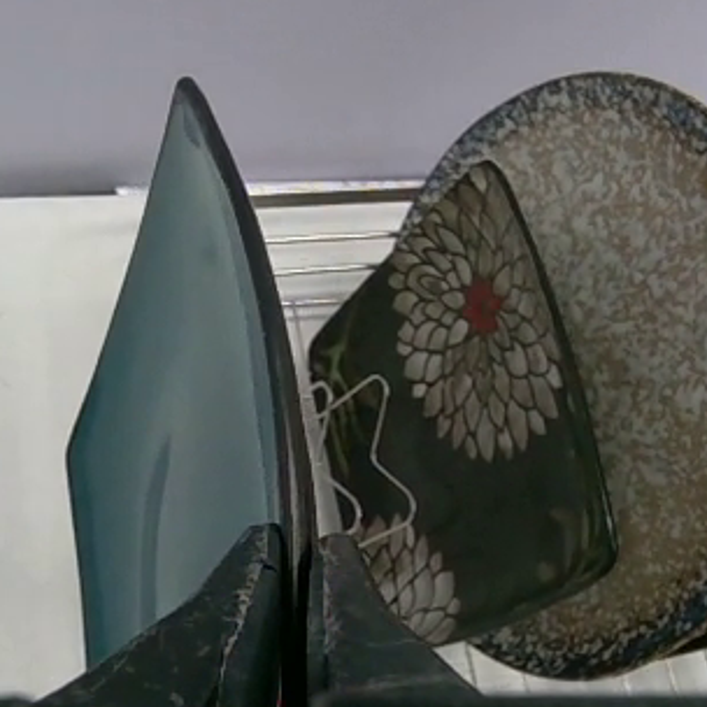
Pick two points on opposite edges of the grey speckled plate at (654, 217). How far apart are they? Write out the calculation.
Actual span ≈ 25.0 cm
Edge pixels: (574, 78), (671, 649)
Apparent span = √((671 − 574)² + (649 − 78)²) = 579 px
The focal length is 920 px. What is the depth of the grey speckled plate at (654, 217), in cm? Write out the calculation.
Distance = focal length × actual span ÷ apparent span = 920 × 25.0 ÷ 579 = 39.7 cm
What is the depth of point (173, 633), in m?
0.097
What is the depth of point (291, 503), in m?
0.140
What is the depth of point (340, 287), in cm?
59.6
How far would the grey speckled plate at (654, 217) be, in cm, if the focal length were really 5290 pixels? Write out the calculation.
Distance = focal length × actual span ÷ apparent span = 5290 × 25.0 ÷ 579 = 228.4 cm
